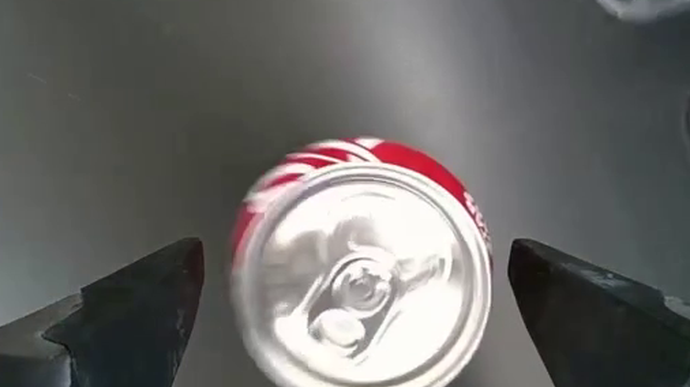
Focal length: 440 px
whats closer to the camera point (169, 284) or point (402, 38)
point (169, 284)
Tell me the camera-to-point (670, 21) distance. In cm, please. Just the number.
21.1
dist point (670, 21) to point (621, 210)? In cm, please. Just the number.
8.9
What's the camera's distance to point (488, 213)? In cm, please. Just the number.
21.9
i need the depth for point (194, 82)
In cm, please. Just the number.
21.4
